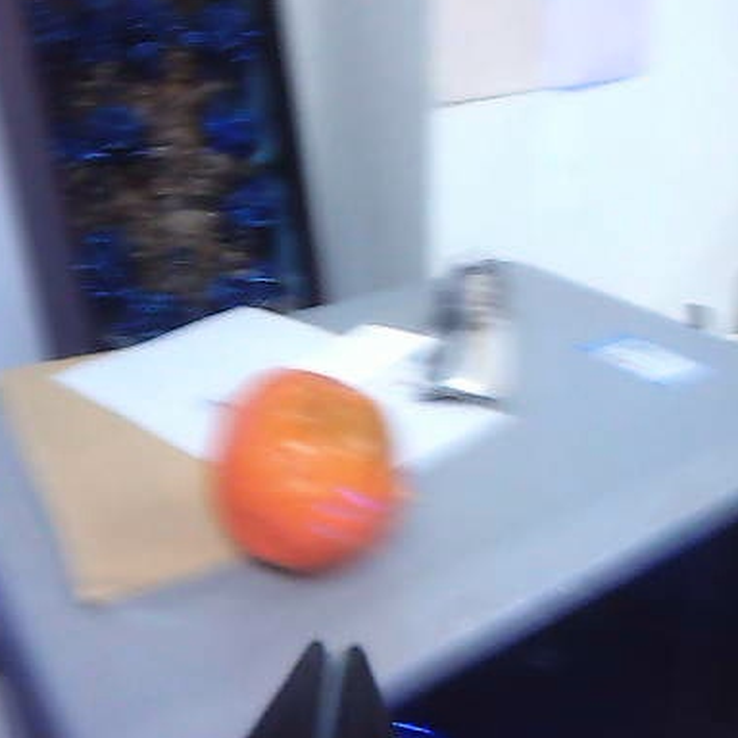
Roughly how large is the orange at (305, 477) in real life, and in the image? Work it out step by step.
True size ≈ 7.3 cm
Edge pixels: (276, 565), (338, 379)
Size in pixels = √((338 - 276)² + (565 - 379)²) = 196 px
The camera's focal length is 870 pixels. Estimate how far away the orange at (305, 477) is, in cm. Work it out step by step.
Depth = focal length × true size / size in pixels = 870 × 7.3 / 196 = 32.4 cm
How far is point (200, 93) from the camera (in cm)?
73.2
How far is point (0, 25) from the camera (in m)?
0.621
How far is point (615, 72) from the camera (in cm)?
89.6
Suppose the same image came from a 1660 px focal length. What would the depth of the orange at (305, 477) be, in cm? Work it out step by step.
Depth = focal length × true size / size in pixels = 1660 × 7.3 / 196 = 61.8 cm
